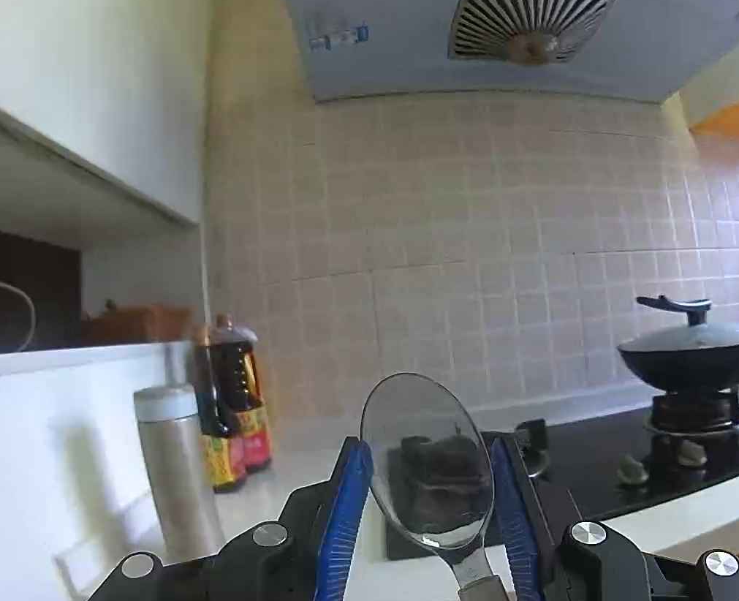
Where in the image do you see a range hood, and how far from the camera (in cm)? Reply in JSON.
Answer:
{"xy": [505, 1], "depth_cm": 65.7}

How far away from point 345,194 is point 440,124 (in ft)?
0.873

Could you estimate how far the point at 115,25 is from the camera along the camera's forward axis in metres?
0.525

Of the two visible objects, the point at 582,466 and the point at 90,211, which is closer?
the point at 582,466

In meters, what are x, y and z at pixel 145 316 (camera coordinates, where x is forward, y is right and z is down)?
(0.732, -0.401, 0.022)

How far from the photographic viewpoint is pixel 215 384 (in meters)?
0.711

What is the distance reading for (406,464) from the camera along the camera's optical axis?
134 mm

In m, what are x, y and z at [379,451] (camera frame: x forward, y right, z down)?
(0.137, 0.003, 0.048)

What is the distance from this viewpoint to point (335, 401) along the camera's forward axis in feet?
3.024

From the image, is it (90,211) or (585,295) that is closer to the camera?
(90,211)

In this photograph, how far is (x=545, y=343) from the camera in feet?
2.997

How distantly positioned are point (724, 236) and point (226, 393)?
4.064 feet

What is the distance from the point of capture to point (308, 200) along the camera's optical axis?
95.1 centimetres

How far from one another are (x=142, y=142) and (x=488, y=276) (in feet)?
2.390

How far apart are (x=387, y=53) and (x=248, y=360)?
661 mm

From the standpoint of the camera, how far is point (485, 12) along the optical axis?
2.286 feet

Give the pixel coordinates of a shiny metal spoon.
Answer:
(424, 439)

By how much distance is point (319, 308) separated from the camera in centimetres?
93.5
